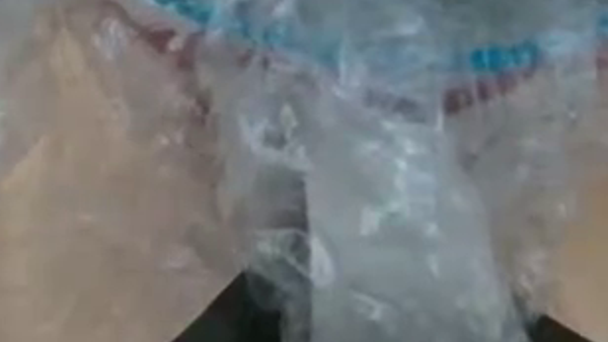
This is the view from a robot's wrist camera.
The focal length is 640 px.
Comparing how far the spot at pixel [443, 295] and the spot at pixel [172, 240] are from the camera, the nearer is the spot at pixel [443, 295].
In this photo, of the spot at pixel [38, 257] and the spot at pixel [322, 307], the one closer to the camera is the spot at pixel [322, 307].
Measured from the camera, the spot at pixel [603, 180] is seven inches away.
